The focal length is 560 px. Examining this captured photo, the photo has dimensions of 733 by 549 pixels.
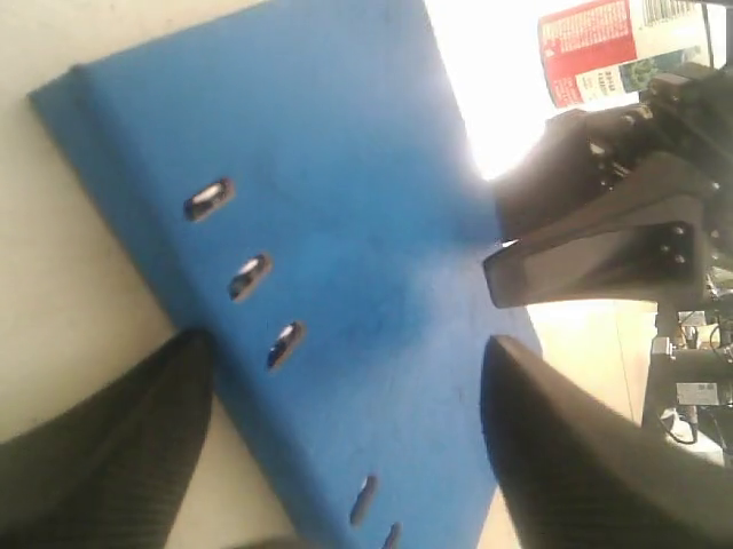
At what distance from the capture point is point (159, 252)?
0.109 metres

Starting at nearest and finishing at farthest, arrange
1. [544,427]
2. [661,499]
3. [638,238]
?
[661,499] → [544,427] → [638,238]

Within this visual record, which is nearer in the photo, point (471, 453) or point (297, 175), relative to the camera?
point (297, 175)

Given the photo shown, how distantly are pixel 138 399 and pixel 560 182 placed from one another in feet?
0.652

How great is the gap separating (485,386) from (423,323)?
0.058 meters

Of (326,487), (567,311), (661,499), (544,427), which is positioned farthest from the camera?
(567,311)

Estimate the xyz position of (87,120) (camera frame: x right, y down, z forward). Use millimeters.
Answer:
(-49, -23, 100)

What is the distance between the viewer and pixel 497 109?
1.157 feet

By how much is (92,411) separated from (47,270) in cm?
3.9

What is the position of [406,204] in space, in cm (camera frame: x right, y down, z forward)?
(1.3, -1.4, 17.9)

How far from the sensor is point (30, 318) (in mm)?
104

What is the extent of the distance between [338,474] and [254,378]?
0.036 meters

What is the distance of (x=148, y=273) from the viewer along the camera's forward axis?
0.381 feet

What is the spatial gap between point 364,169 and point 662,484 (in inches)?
4.46

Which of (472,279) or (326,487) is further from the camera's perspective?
(472,279)

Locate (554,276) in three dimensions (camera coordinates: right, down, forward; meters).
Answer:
(0.062, 0.009, 0.185)

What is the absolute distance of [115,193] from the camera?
4.23 inches

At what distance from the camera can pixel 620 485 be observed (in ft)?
0.224

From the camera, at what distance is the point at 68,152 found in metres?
0.109

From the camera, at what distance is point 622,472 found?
6.9cm

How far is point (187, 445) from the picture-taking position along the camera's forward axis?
0.335 ft

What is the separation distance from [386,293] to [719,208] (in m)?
0.116

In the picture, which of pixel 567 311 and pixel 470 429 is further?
pixel 567 311
